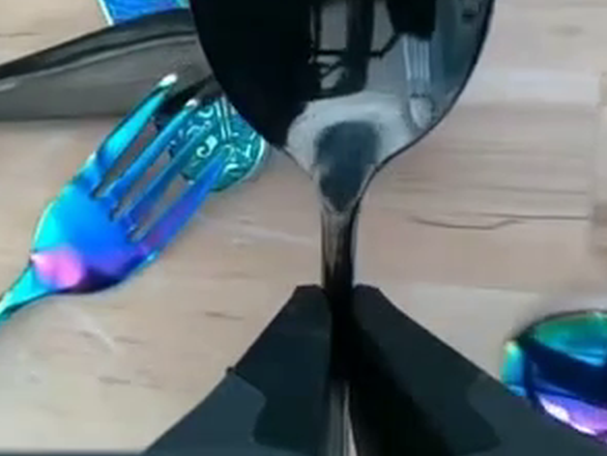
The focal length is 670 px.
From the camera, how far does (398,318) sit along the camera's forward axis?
3.69 inches

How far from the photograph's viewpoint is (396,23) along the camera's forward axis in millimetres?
95

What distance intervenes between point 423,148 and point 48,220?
8.0 cm

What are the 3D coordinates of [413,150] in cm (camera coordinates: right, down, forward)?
(2.2, -1.6, 13.6)

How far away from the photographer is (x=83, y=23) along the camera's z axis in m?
0.139

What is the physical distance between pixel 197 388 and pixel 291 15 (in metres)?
0.083

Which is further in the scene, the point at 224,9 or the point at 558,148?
the point at 558,148

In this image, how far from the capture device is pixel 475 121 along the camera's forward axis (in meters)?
0.134

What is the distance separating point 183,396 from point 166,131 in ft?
0.184

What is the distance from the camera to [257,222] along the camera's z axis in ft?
0.458

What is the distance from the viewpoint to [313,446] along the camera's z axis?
0.061 metres

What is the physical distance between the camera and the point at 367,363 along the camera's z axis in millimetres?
86

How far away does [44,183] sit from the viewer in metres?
0.143

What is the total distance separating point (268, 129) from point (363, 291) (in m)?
0.029

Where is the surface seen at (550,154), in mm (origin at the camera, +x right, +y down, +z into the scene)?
(48, -14, 134)

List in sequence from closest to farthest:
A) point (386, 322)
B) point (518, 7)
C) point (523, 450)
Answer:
point (523, 450) → point (386, 322) → point (518, 7)

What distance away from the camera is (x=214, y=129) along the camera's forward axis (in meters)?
0.136

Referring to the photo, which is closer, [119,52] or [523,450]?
[523,450]

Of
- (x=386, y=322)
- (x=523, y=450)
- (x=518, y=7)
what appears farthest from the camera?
(x=518, y=7)

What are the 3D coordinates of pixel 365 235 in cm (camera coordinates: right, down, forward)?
(1.2, 0.1, 13.8)

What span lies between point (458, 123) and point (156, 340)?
3.03 inches

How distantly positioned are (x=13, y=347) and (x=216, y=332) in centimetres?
4.6
